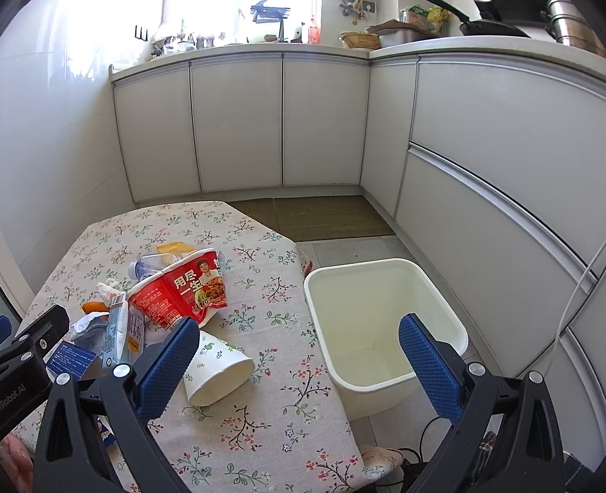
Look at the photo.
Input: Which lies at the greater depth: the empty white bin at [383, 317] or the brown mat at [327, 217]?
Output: The brown mat.
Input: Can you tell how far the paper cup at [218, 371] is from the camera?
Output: 22.0 centimetres.
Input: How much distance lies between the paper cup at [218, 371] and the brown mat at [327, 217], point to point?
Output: 95.2 centimetres.
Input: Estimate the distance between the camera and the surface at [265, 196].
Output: 123.1 centimetres.
